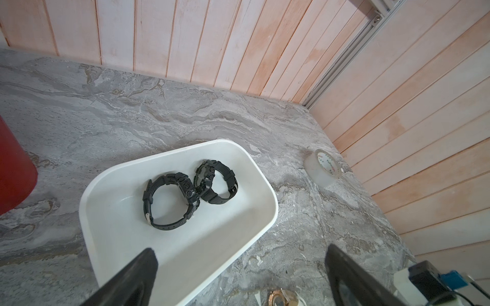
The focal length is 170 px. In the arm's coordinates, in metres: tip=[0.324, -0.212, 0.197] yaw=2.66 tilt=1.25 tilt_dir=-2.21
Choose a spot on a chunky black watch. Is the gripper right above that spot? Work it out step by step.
Chunky black watch: at (177, 179)
Spot straight below the gripper: (190, 286)
Gap right in the image: about -0.041 m
Gap up in the image: about 0.121 m
Image right, in the arm's axes = (cos(yaw), sin(yaw)) = (cos(2.66), sin(2.66)) = (-0.886, 0.463)
Image up, in the arm's axes = (-sin(yaw), cos(yaw)) = (-0.463, -0.886)
Move = gap right * image right + gap up * image up = -0.041 * (-0.886, 0.463) + 0.121 * (-0.463, -0.886) = (-0.020, -0.126) m
Target = tip + move = (0.324, -0.212) + (-0.020, -0.126) = (0.304, -0.338) m
Length of the move = sqrt((-0.020)^2 + (-0.126)^2) = 0.128 m
Lined up (within 0.02 m)? 0.128 >= 0.02, so no
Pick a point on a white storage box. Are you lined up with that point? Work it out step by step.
White storage box: at (196, 250)
Spot straight below the gripper: (190, 286)
Gap right in the image: about 0.012 m
Gap up in the image: about 0.048 m
Image right, in the arm's axes = (cos(yaw), sin(yaw)) = (cos(2.66), sin(2.66)) = (-0.886, 0.463)
Image up, in the arm's axes = (-sin(yaw), cos(yaw)) = (-0.463, -0.886)
Move = gap right * image right + gap up * image up = 0.012 * (-0.886, 0.463) + 0.048 * (-0.463, -0.886) = (-0.033, -0.037) m
Target = tip + move = (0.324, -0.212) + (-0.033, -0.037) = (0.291, -0.249) m
Length of the move = sqrt((-0.033)^2 + (-0.037)^2) = 0.050 m
Lined up (within 0.02 m)? 0.050 >= 0.02, so no
